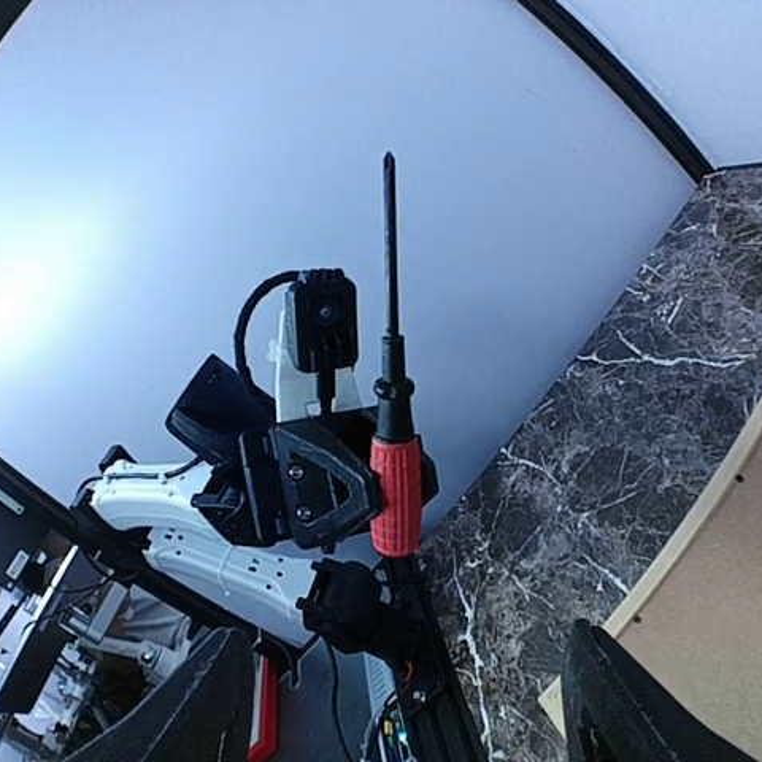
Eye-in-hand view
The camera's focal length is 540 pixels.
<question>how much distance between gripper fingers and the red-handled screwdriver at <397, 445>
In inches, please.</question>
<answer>~4.8 in</answer>
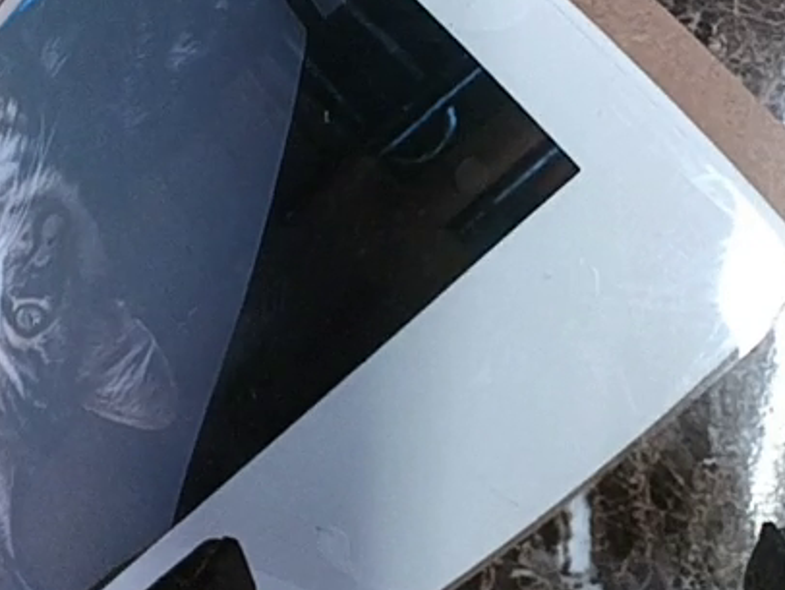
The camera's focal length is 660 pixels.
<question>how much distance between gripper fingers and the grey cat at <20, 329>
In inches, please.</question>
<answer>~6.1 in</answer>
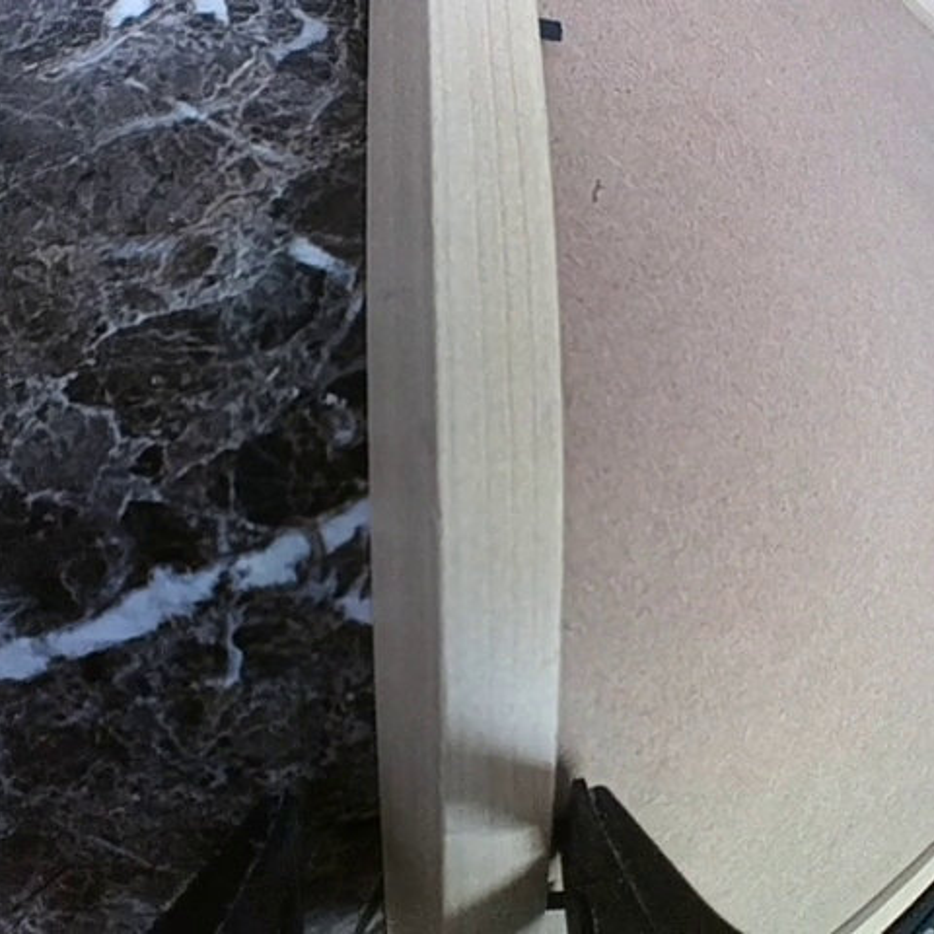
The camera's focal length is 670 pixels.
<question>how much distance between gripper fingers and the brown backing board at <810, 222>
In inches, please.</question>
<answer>~5.4 in</answer>
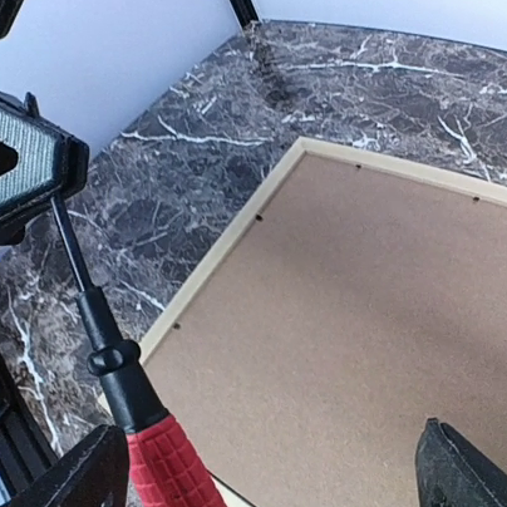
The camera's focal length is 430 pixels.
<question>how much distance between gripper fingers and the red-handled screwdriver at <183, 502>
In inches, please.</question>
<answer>~1.2 in</answer>
